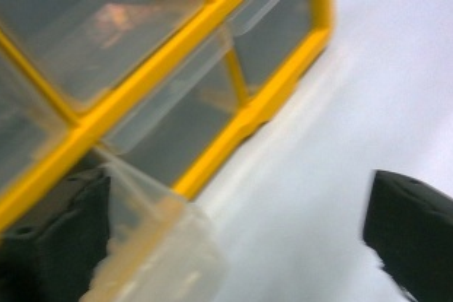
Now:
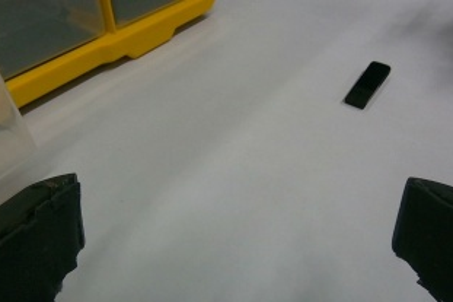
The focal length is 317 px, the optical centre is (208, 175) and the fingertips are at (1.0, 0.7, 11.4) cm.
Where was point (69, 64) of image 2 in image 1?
[219, 151]
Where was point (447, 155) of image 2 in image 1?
out of view
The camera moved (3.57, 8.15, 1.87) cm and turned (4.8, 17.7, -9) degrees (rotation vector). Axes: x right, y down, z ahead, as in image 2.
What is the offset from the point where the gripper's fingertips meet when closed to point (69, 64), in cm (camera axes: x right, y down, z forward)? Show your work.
Match in image 1: (219, 151)
Lens distortion: small
Corrected for the turn = (219, 151) rotated by (-4.8, -17.7, 9) degrees = (121, 171)
Disparity in y = 171 - 64 = 107 px
Pixels from centre = 171 - 175 = -4 px
Depth = (focal length · move down - pixels from centre · move ahead) / disparity = (317 · 8.15 - (-4) · 1.87) / 107 = (2583.55 - (-7.48)) / 107 = 2591.03 / 107 = 24.2 cm
Right of the camera = (x - centre x) · depth / focal length = (69 - 208) · 24.2 / 317 = -10.6 cm
Down from the camera = (y - centre y) · depth / focal length = (64 - 175) · 24.2 / 317 = -8.5 cm
Offset = (right, down, depth) - fingertips = (-10.6, -8.5, 24.2) - (1.0, 0.7, 11.4) = (-11.6, -9.2, 12.8) cm
Would the fingertips close on that exact spot? no
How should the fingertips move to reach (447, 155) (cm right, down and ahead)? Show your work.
Match in image 1: out of view, so can't triangulate
Depth ≈ 21.4 cm
Right of the camera ≈ 16.3 cm
Down from the camera ≈ -1.4 cm
Offset = (right, down, depth) - fingertips = (16.3, -1.4, 21.4) - (1.0, 0.7, 11.4) = (15.3, -2.1, 10.0) cm
Would the fingertips close on that exact spot? no
